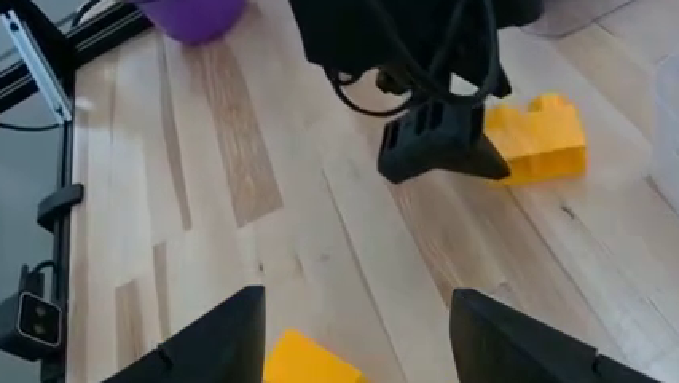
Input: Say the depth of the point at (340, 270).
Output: 39.8 cm
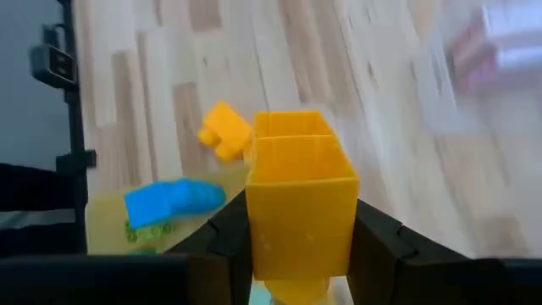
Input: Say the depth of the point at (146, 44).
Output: 41.7 cm
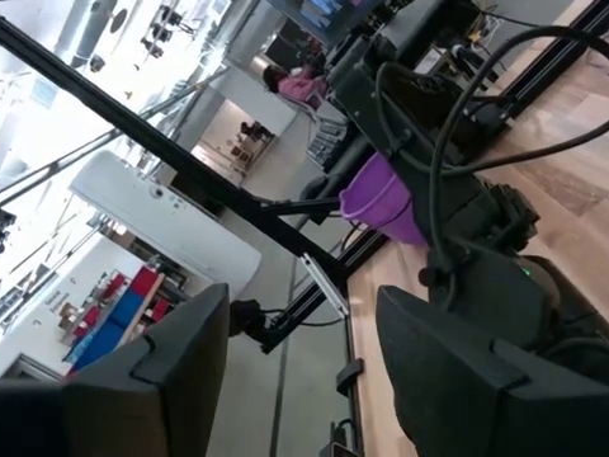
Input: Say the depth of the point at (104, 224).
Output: 503.5 cm
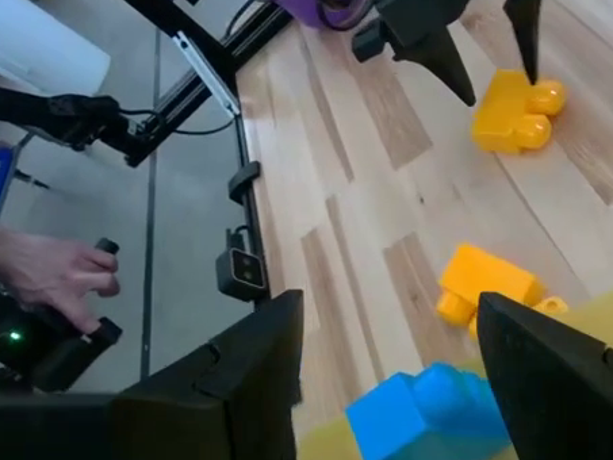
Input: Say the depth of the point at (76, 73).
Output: 413.4 cm
